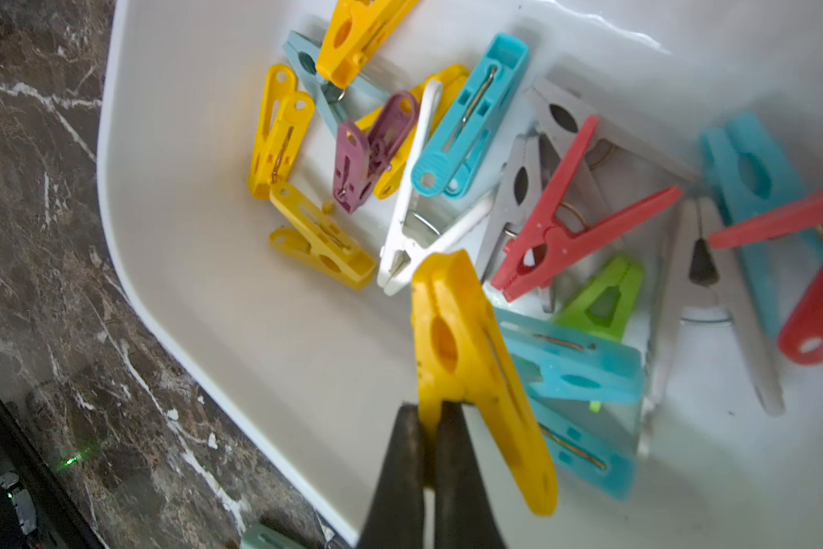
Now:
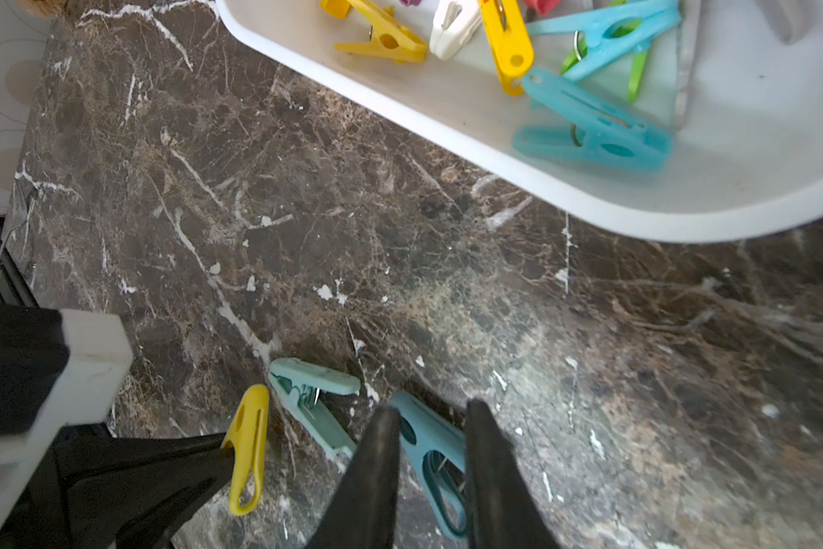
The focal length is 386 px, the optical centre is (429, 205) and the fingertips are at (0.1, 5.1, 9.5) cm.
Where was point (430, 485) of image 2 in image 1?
out of view
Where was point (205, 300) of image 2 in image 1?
[167, 442]
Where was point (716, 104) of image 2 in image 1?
[681, 421]
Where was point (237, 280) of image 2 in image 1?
[198, 433]
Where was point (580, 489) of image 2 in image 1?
out of view
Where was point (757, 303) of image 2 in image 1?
out of view
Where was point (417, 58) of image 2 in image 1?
[363, 287]
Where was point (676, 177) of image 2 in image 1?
[639, 497]
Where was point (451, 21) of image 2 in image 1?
[399, 269]
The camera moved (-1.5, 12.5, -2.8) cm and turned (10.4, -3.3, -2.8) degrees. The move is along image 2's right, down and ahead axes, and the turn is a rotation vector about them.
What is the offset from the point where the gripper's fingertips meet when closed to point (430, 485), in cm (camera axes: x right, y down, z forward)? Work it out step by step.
In image 1: out of view, so can't triangulate
Depth by eye ~ 16.5 cm
Right of the camera ~ 0.1 cm
Down from the camera ~ 11.2 cm
From the fingertips = (right, down, depth) - fingertips = (0.1, 11.2, 16.5) - (0.1, 5.1, 9.5) = (0.0, 6.1, 7.0) cm
Between the fingers? no
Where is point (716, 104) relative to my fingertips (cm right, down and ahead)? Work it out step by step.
In image 1: (681, 421)
Lens distortion: small
Without the rotation = (681, 421) rotated by (-10.4, 3.3, 2.8) degrees = (738, 553)
Parallax in y = 553 - 104 = 449 px
Pixels from centre = 553 - 205 = 348 px
Depth = (focal length * move down - pixels from centre * move ahead) / parallax = (386 * 12.5 - 348 * (-2.8)) / 449 = (4825 - (-974.4)) / 449 = 5799.4 / 449 = 12.9 cm
Right of the camera ~ 9.6 cm
Down from the camera ~ -3.2 cm
From the fingertips = (right, down, depth) - fingertips = (9.6, -3.2, 12.9) - (0.1, 5.1, 9.5) = (9.5, -8.3, 3.4) cm
Between the fingers? no
